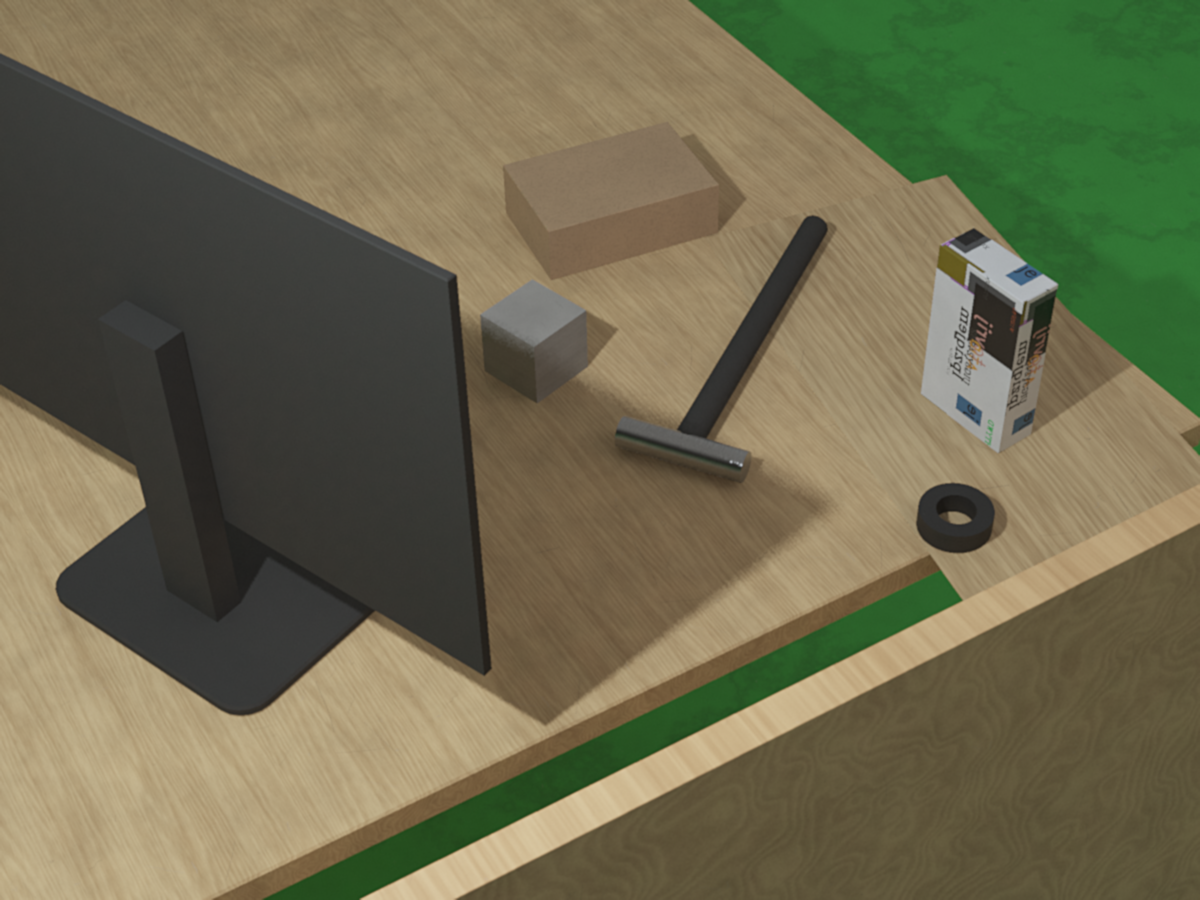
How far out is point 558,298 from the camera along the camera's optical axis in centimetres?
166.7

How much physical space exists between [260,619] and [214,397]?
21.9 cm

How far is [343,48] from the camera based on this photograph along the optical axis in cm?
207.6

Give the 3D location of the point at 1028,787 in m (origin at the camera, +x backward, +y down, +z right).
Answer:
(-1.032, 0.177, 0.225)

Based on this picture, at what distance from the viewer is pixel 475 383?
168.6cm

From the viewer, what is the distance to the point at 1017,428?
1605 millimetres

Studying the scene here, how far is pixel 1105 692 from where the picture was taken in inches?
39.83

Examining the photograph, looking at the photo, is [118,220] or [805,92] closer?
[118,220]

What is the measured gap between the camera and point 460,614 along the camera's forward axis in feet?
4.243

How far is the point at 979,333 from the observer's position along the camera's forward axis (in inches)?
61.44

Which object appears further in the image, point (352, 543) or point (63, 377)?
point (63, 377)

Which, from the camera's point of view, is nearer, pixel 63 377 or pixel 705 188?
pixel 63 377

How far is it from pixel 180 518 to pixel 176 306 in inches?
7.42

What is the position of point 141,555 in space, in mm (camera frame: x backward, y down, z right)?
(-1532, 82, -358)

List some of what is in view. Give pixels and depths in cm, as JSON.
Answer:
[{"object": "cube", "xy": [534, 340], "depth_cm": 162.8}, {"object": "monitor", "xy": [236, 400], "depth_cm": 131.8}]

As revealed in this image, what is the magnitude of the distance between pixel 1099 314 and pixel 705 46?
2.982ft

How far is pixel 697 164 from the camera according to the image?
5.957 ft

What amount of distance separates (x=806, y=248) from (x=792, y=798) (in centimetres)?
94.0
